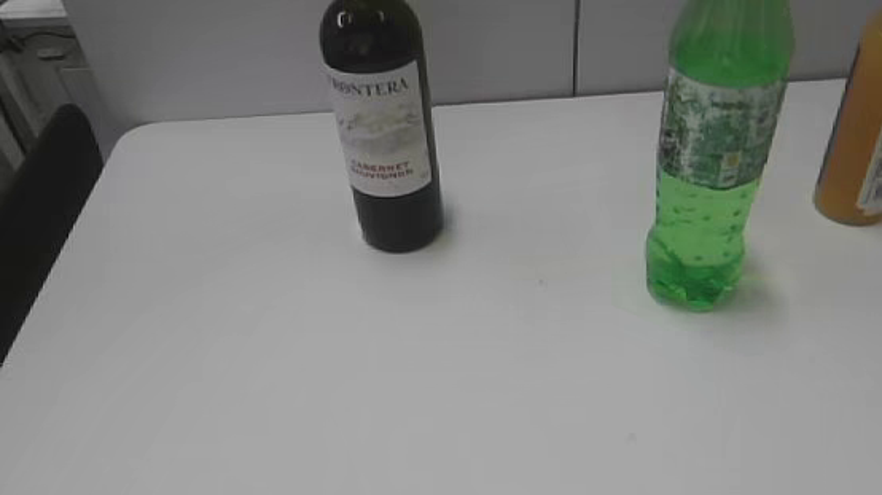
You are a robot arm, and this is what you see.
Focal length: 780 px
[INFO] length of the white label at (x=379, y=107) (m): 0.082
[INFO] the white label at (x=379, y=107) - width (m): 0.056
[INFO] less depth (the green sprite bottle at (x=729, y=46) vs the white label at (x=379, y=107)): green sprite bottle
